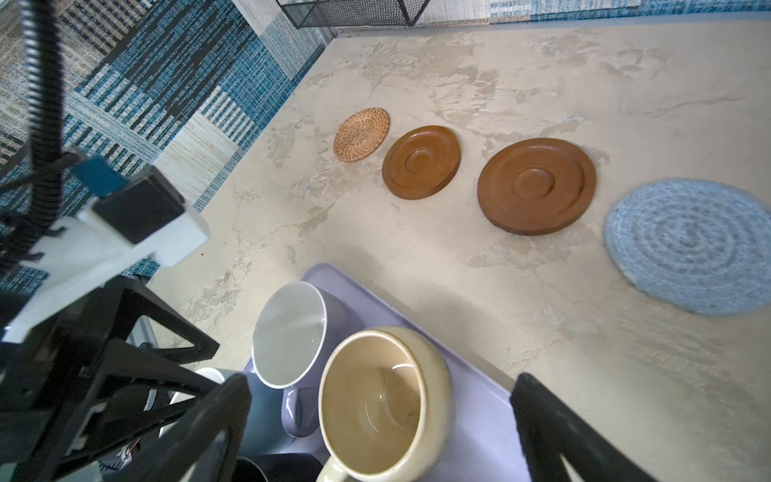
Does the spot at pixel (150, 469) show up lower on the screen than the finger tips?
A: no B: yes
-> B
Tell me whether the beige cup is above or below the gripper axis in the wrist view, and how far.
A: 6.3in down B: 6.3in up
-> A
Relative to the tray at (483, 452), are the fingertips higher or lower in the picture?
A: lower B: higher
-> B
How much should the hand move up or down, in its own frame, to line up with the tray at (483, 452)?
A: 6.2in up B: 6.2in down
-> B
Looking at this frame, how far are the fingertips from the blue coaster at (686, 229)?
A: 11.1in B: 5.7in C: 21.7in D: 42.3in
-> A
